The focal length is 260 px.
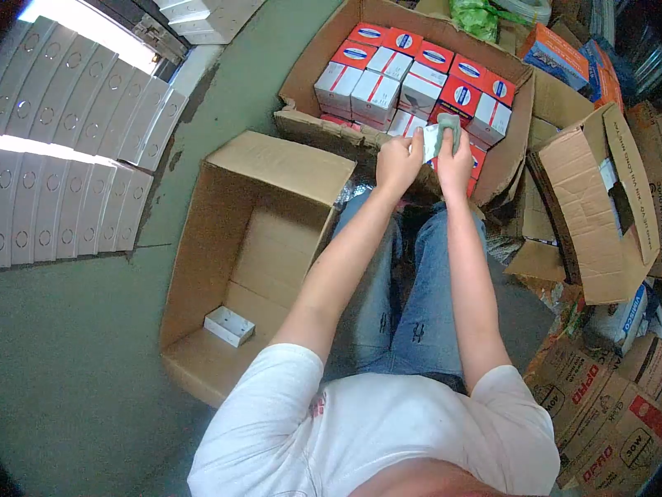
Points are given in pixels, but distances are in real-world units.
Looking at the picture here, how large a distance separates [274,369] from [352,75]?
795 mm

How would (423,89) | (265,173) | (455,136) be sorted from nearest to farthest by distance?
(455,136)
(265,173)
(423,89)

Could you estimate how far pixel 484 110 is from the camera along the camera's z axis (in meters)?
0.61

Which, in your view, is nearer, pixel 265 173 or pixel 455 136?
pixel 455 136

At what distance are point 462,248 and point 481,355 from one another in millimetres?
164

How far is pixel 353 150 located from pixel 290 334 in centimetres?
45.6

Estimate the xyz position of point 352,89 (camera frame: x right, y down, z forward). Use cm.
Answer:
(6.5, -48.3, 66.1)

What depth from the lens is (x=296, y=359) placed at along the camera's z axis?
25.1 cm

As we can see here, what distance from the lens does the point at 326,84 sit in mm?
667

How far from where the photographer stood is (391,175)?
379 millimetres

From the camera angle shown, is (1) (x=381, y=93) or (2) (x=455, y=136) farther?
(1) (x=381, y=93)

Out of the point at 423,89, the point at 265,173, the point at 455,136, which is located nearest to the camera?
the point at 455,136

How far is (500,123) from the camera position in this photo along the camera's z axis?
23.79 inches

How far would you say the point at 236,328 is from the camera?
2.498 feet

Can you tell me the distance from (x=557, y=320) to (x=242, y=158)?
1.48m

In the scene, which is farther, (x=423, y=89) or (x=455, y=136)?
(x=423, y=89)

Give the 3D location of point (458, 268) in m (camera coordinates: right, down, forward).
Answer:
(0.198, 0.029, 0.359)

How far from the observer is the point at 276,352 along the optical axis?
256 millimetres

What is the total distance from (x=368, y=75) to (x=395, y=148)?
18.02 inches

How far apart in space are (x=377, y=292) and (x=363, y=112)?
608 millimetres

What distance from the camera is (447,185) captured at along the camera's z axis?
0.36m

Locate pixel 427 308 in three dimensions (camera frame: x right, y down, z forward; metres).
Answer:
(0.178, 0.109, 0.438)

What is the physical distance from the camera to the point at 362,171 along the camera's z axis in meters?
0.56
